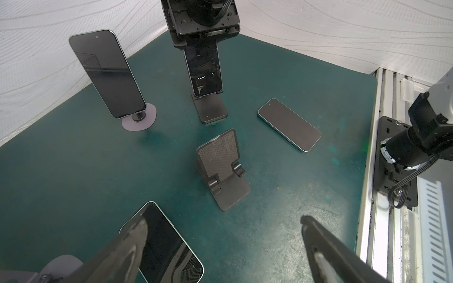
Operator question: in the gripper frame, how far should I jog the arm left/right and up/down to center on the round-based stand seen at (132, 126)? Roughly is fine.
left by 0.22m and down by 0.07m
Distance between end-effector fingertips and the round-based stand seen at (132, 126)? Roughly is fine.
around 0.38m
